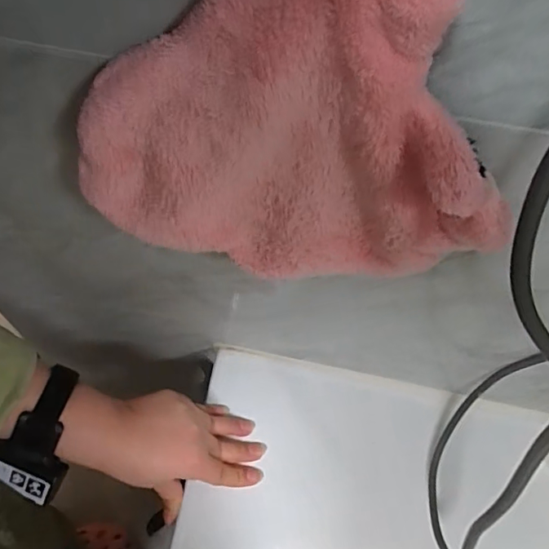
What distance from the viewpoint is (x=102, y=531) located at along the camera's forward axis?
110.6 centimetres

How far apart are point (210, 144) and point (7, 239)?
0.266 m

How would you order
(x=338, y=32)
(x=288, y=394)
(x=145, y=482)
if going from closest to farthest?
1. (x=338, y=32)
2. (x=145, y=482)
3. (x=288, y=394)

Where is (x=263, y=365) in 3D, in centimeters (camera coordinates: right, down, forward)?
(-1.3, 9.6, 50.7)

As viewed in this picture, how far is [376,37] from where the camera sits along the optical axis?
150 mm

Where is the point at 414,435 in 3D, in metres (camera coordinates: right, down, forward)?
(0.136, 0.158, 0.493)

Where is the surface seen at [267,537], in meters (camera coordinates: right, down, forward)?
(-0.009, 0.242, 0.448)

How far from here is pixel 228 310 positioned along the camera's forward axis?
425 millimetres

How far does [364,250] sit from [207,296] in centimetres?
18.6

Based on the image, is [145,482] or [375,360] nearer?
[145,482]

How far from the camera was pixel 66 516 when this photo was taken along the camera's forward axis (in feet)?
3.445

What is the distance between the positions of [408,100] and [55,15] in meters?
0.148

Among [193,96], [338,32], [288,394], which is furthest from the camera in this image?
[288,394]

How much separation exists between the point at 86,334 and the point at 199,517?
0.820ft

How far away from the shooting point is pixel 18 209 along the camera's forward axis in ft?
1.069

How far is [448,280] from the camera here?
0.322m

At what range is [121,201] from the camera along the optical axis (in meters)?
0.236

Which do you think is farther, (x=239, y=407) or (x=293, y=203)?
(x=239, y=407)

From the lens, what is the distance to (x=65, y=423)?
36.5 cm

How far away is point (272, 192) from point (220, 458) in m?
0.301

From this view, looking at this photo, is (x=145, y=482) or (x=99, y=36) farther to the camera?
(x=145, y=482)

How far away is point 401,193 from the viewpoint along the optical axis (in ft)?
0.669
